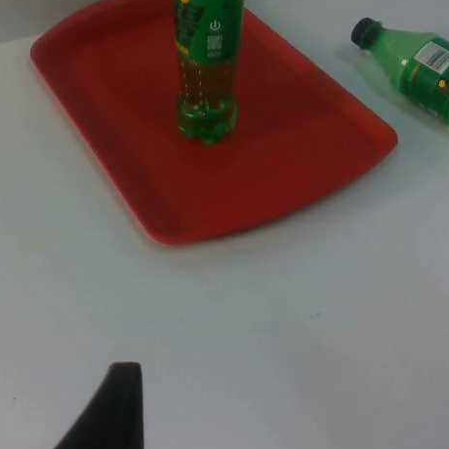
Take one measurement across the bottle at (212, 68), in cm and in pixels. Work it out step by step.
Physical span: about 4.8 cm
Opposite edges: (180, 68), (235, 68)
Span in the image = 235 - 180 = 55 px
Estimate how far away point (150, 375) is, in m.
0.43
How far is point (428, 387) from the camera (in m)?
0.41
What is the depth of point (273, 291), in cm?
46.8
